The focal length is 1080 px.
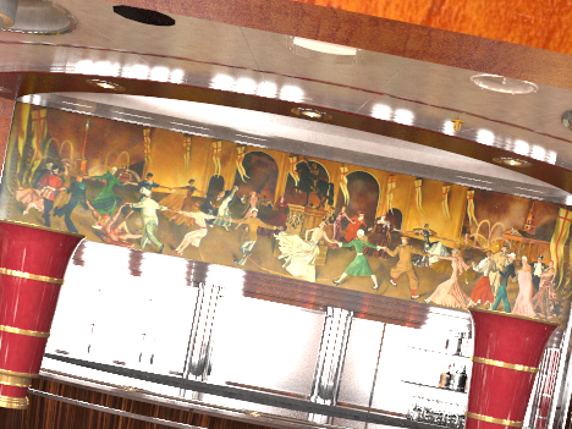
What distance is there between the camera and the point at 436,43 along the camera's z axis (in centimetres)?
222

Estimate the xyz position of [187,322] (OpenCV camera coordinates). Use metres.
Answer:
(-1.08, 1.18, 11.79)

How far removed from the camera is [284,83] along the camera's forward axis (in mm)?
8574

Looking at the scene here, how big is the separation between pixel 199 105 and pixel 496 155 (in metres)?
3.39

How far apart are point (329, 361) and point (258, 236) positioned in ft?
5.06

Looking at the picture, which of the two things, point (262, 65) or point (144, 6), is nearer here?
point (144, 6)

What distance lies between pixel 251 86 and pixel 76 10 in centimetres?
185

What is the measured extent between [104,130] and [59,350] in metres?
2.43

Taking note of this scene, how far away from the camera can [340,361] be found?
11620 mm

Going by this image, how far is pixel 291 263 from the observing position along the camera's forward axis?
459 inches

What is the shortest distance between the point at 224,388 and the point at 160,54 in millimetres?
4210

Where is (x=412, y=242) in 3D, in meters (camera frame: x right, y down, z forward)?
(1.36, 0.31, 11.69)

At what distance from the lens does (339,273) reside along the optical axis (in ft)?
38.2

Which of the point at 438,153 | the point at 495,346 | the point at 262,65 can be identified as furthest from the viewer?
the point at 438,153

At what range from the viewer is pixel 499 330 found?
4.32 meters

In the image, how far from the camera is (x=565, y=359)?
452 inches

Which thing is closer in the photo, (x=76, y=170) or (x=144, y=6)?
(x=144, y=6)

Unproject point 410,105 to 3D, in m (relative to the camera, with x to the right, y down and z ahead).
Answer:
(0.96, -0.83, 8.51)

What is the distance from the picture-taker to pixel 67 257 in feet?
14.6

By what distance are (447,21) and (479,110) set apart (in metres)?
6.22

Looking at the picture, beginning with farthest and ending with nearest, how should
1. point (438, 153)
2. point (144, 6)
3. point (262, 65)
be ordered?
1. point (438, 153)
2. point (262, 65)
3. point (144, 6)

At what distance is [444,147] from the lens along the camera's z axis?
380 inches

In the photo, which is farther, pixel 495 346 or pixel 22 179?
pixel 22 179
